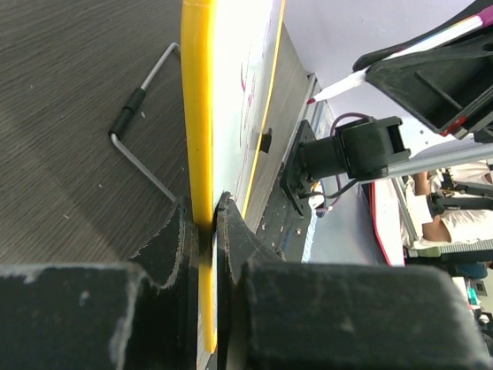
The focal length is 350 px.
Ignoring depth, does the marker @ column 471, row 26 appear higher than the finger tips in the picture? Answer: yes
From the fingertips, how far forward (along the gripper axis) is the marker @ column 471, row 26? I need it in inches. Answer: 5.5
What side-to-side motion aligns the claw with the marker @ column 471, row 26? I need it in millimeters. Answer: 182 to the right
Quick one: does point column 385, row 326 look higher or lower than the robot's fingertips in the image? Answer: lower
